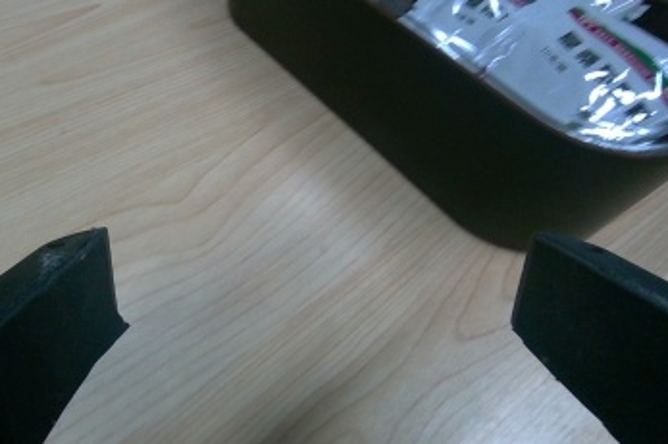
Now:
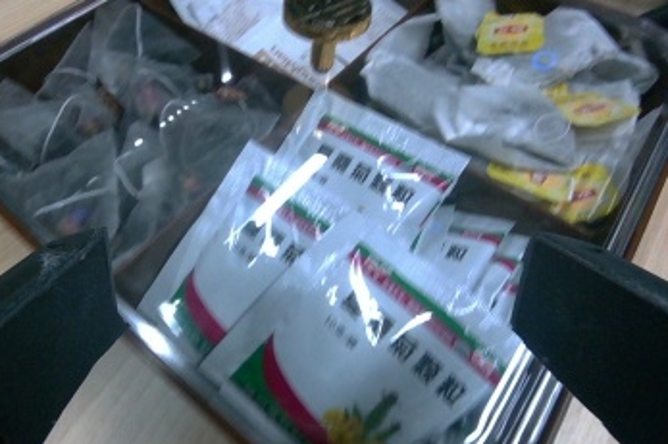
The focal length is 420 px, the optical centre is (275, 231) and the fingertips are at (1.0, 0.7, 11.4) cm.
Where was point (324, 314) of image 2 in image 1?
[542, 44]
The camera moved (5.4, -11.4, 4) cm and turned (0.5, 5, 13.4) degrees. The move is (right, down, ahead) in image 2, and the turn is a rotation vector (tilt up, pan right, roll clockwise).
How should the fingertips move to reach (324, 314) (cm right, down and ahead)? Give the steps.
Same point in image 1: (542, 44)
Lens distortion: small
With the camera's turn undone = (542, 44) rotated by (-0.5, -5, -13.4) degrees = (446, 7)
Parallax in y = 7 − 314 = -307 px
Pixels from centre = 7 − 231 = -224 px
Depth = (focal length × move down − pixels from centre × move ahead) / parallax = (420 × (-11.4) − (-224) × 4) / (-307) = (-4788 − (-896)) / (-307) = -3892 / (-307) = 12.7 cm
Right of the camera = (x − centre x) × depth / focal length = (324 − 275) × 12.7 / 420 = 1.5 cm
Down from the camera = (y − centre y) × depth / focal length = (314 − 231) × 12.7 / 420 = 2.5 cm
Offset = (right, down, depth) − fingertips = (1.5, 2.5, 12.7) − (1.0, 0.7, 11.4) = (0.5, 1.8, 1.3) cm
Would closing now pinch that exact spot? no
